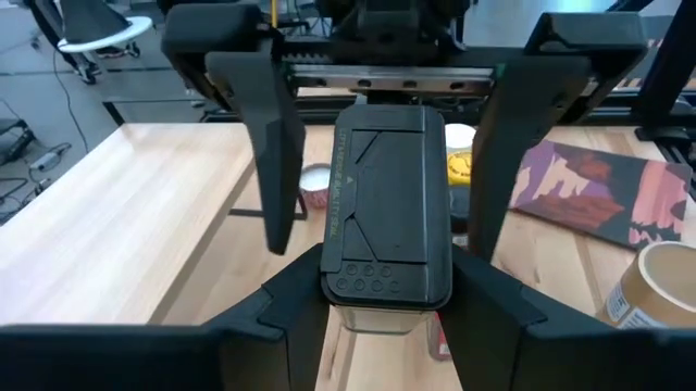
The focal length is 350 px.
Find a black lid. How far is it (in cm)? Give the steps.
Pixel: (383, 196)
Edges: (327, 207), (449, 207)
Apparent size = 449 - 327 = 122 px
Physical size ≈ 3.1 cm
Depth = focal length · physical size / apparent size = 350 · 3.1 / 122 = 8.9 cm
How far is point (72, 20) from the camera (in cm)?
148.0
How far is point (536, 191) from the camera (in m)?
0.440
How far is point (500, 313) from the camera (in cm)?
6.5
